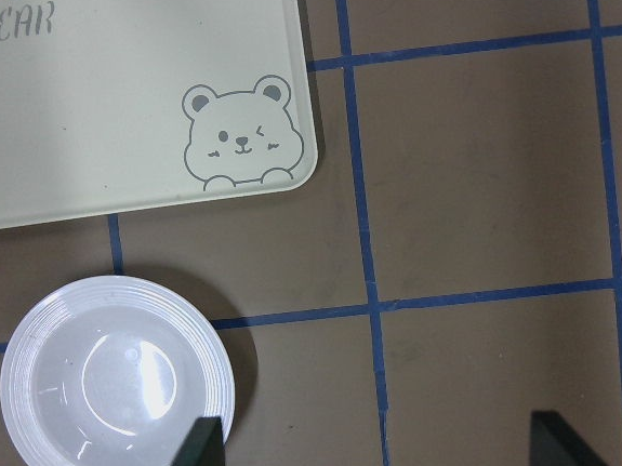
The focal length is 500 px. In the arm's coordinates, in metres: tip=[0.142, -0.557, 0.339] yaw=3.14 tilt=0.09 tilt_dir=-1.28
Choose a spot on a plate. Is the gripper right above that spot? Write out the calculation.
Plate: pixel (111, 389)
Spot straight below the gripper: (359, 293)
Offset right in the picture ~ -0.247 m
Offset up in the picture ~ -0.090 m
Picture right, in the arm's axes = (cos(yaw), sin(yaw)) = (cos(3.14), sin(3.14)) = (-1.000, 0.002)
Picture up, in the arm's axes = (-sin(yaw), cos(yaw)) = (-0.002, -1.000)
Move = offset right * picture right + offset up * picture up = -0.247 * (-1.000, 0.002) + (-0.090) * (-0.002, -1.000) = (0.247, 0.090) m
New position = tip + move = (0.142, -0.557) + (0.247, 0.090) = (0.389, -0.467) m
Distance to move = sqrt(0.247**2 + 0.090**2) = 0.263 m
Lined up (within 0.02 m)? 0.263 >= 0.02, so no
